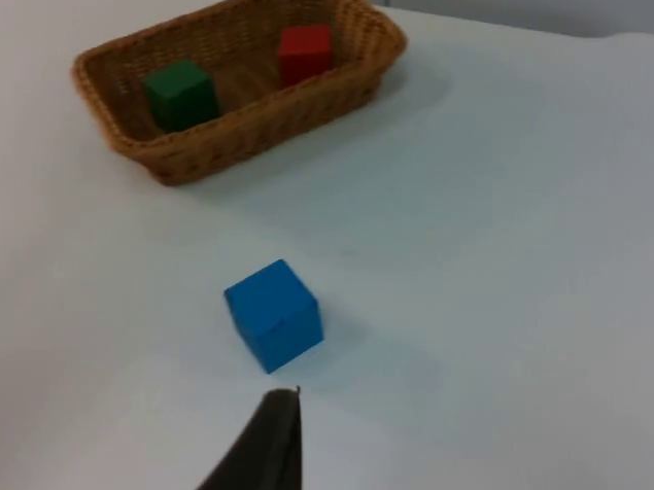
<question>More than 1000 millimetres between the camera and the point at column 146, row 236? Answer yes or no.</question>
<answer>No.</answer>
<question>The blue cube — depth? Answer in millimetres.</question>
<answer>417</answer>
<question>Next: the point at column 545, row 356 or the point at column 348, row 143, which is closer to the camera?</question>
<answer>point at column 545, row 356</answer>
